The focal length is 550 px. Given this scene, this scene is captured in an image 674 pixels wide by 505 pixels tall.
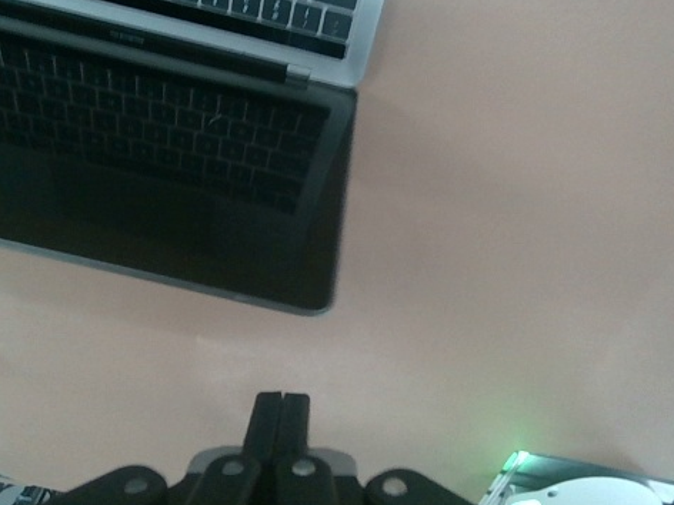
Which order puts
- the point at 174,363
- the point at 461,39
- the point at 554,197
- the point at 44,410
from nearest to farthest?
the point at 461,39, the point at 554,197, the point at 174,363, the point at 44,410

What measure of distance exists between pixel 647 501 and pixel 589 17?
0.483m

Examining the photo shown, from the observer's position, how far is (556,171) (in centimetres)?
38.9

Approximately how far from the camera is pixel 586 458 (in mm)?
572

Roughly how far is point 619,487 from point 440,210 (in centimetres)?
36.5

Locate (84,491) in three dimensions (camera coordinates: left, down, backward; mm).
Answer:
(49, 47, -108)

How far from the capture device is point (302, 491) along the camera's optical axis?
111 millimetres

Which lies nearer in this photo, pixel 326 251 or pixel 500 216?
pixel 326 251

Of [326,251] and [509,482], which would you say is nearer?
[326,251]

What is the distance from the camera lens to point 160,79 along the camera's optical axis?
31.3cm

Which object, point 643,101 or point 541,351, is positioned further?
point 541,351

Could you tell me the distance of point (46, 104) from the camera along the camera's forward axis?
272 mm

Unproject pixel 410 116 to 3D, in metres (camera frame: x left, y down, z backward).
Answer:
(-0.049, -0.092, -0.370)

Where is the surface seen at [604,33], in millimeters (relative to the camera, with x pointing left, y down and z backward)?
(-163, -134, -333)

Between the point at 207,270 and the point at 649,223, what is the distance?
34.4 centimetres

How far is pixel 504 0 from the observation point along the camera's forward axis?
1.067 ft

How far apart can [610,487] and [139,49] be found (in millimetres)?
579

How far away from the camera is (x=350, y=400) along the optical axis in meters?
0.540

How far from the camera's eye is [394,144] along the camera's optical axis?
383mm

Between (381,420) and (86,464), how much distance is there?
0.349m

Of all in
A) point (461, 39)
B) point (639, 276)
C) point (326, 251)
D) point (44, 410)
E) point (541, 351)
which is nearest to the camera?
point (326, 251)

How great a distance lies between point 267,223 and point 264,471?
13.1cm

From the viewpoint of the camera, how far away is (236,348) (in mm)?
509
